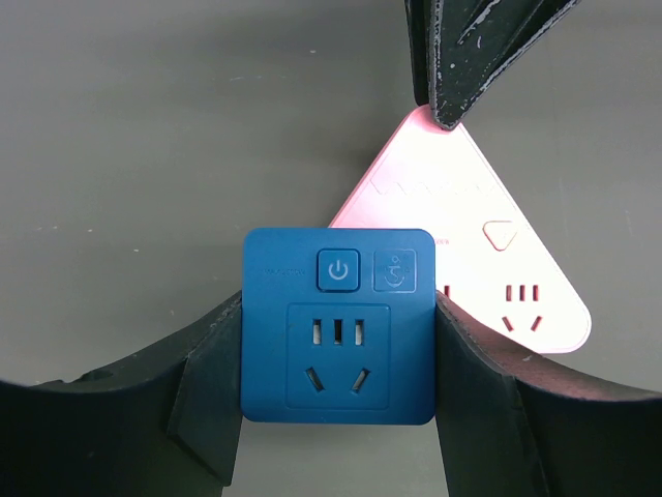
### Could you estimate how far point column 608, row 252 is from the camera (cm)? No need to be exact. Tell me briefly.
22 cm or so.

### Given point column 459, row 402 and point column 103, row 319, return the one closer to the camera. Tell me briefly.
Should be point column 459, row 402.

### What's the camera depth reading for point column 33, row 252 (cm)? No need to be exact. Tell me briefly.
Roughly 20 cm.

